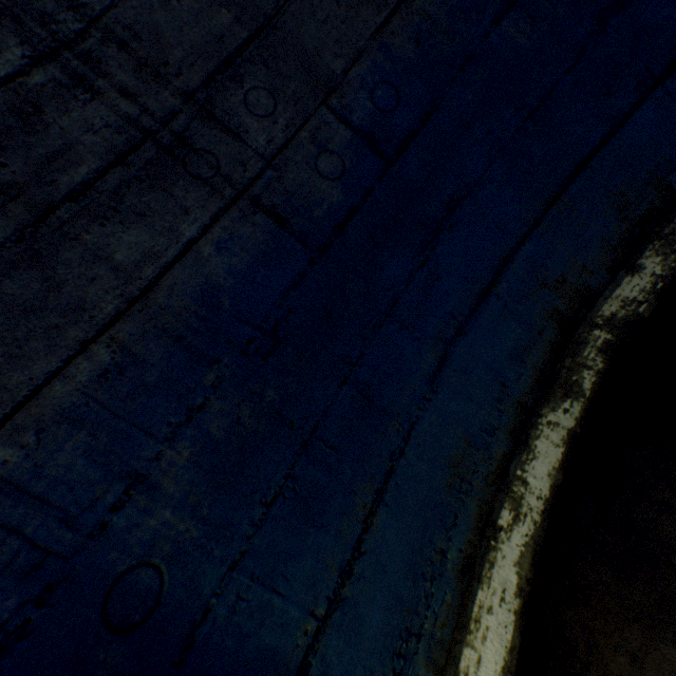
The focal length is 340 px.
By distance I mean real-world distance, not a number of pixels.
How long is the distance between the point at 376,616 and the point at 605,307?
5.01ft

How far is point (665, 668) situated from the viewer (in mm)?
809

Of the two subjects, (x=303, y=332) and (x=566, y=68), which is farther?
(x=566, y=68)

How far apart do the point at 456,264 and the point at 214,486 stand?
3.88 ft

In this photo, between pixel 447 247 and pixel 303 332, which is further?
pixel 447 247

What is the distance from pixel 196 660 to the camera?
2.68ft

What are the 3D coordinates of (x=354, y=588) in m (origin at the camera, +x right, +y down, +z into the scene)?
(0.05, 0.76, 1.02)

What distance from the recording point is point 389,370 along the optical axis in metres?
1.25

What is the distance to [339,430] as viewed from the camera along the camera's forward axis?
3.76 ft

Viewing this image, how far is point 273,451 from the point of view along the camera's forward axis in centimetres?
104

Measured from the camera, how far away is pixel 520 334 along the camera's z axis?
144 centimetres

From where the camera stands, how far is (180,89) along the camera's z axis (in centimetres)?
116

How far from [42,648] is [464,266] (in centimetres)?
163

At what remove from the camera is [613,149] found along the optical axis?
143cm

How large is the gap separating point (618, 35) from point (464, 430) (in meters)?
1.66

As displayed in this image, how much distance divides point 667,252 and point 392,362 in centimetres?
133

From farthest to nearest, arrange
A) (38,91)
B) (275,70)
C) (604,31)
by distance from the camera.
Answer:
1. (604,31)
2. (275,70)
3. (38,91)

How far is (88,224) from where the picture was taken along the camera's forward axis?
39.5 inches

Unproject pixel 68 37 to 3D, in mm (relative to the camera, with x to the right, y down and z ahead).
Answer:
(-849, -945, 1063)

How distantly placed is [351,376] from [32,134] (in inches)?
47.7

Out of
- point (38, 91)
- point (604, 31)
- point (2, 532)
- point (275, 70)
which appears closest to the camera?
point (2, 532)

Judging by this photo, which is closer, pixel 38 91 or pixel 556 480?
pixel 38 91

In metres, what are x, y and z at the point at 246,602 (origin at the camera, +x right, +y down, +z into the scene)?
(-0.24, 0.70, 0.90)
